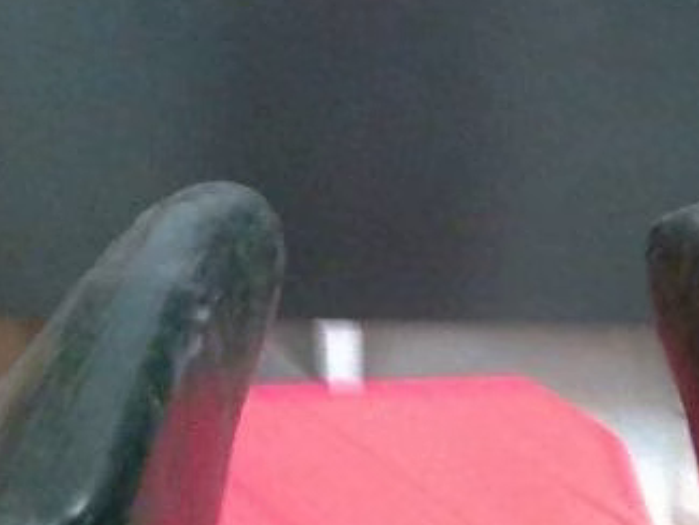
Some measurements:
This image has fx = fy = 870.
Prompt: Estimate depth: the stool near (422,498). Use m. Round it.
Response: 0.36 meters.

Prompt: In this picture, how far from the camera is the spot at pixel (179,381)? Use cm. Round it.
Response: 7 centimeters.

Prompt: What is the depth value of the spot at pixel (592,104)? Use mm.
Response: 626 millimeters.

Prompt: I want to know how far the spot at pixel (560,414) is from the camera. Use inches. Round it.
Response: 16 inches.

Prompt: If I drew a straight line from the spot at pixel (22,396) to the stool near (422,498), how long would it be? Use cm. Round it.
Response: 31 centimeters.

